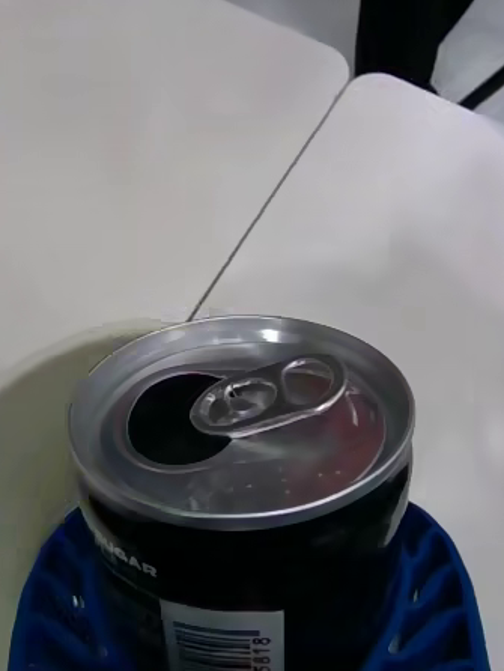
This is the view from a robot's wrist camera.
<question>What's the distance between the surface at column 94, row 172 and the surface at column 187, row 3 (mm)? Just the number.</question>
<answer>249</answer>
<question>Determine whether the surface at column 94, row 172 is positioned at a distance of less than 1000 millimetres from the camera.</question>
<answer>yes</answer>
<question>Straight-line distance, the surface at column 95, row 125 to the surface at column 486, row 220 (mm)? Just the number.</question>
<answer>397</answer>
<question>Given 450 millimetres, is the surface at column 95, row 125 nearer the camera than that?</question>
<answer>no</answer>
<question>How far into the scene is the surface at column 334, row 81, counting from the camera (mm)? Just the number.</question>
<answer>614</answer>
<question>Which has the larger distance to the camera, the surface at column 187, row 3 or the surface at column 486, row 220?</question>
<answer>surface at column 187, row 3</answer>
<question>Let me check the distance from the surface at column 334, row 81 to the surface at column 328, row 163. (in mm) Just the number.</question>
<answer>106</answer>
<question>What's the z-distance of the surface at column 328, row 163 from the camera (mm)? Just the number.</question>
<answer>577</answer>
